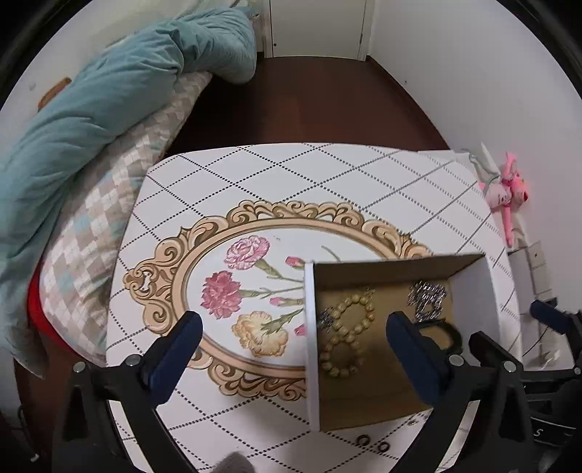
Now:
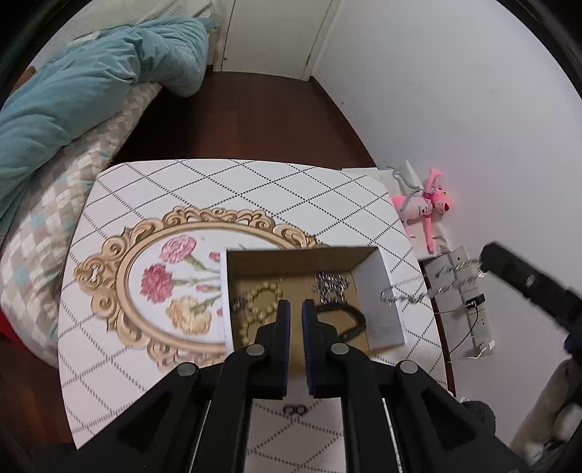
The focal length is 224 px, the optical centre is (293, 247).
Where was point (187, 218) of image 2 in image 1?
[257, 215]
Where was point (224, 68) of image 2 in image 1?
[276, 54]
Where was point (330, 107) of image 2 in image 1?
[393, 86]
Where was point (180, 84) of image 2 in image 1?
[232, 70]
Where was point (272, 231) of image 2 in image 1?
[361, 229]
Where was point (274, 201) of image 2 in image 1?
[360, 192]
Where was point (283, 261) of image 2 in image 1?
[379, 271]
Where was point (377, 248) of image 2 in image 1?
[483, 256]
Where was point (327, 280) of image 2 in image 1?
[424, 291]
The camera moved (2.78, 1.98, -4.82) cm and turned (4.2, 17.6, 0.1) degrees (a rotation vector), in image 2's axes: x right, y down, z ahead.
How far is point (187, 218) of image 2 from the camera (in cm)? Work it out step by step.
In image 1: (257, 215)
Lens distortion: too large to triangulate
Depth ≈ 27.9 cm
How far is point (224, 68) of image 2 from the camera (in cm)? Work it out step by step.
In image 1: (276, 54)
Lens distortion: too large to triangulate
Depth ≈ 150.2 cm
